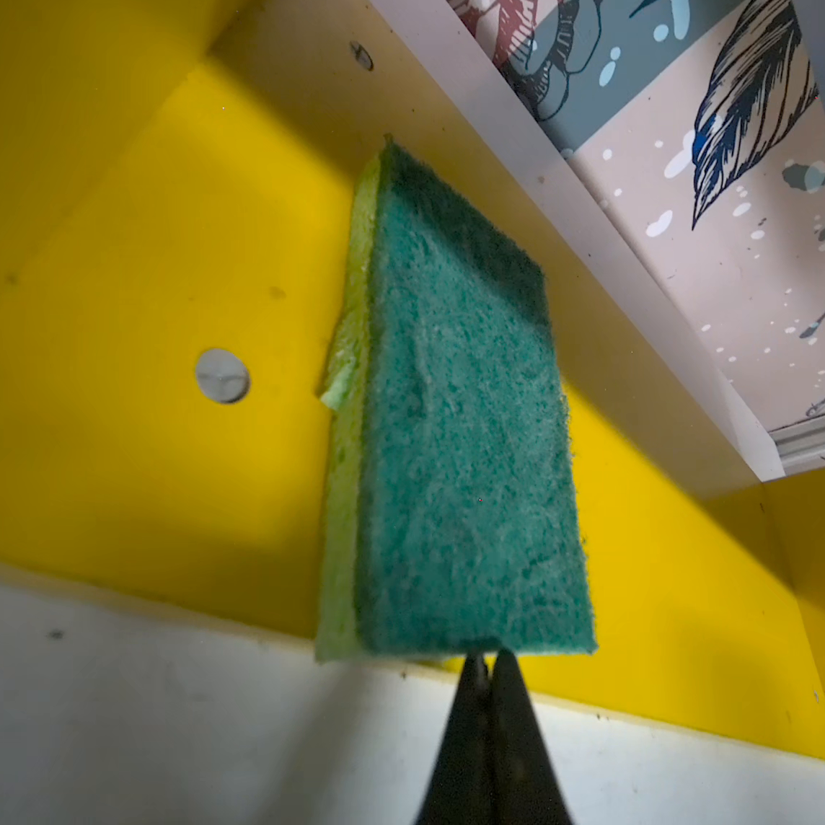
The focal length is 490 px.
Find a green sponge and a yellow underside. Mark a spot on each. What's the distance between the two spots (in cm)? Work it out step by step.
Green sponge: pixel (452, 571), depth ≈ 9.4 cm
Yellow underside: pixel (38, 445), depth ≈ 7.1 cm
Offset across the image ≈ 6.4 cm
Depth offset = 9.4 − 7.1 = 2.3 cm
Total distance = √(offset across the image² + depth offset²) = √(6.4² + 2.3²) = 6.8 cm
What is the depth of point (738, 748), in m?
0.24
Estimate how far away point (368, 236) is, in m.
0.12
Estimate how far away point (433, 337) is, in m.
0.12
